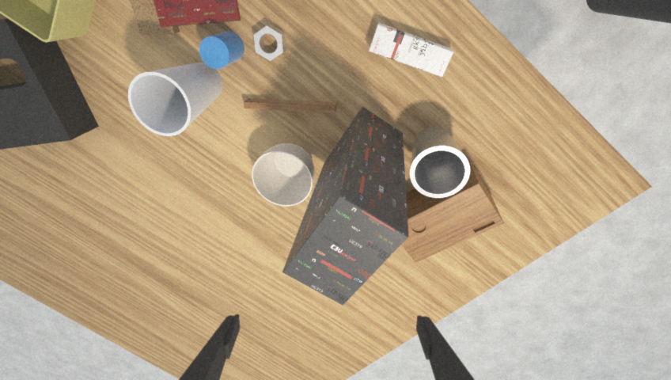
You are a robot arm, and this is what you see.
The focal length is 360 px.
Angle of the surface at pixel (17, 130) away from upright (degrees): 90
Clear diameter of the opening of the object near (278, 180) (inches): 3
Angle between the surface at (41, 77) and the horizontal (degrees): 89
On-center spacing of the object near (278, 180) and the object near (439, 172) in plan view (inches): 7
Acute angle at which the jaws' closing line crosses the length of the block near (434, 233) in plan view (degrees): 38
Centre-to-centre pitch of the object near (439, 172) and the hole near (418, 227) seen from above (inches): 3
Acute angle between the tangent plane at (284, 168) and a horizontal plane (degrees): 1
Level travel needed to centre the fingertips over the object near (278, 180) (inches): 6
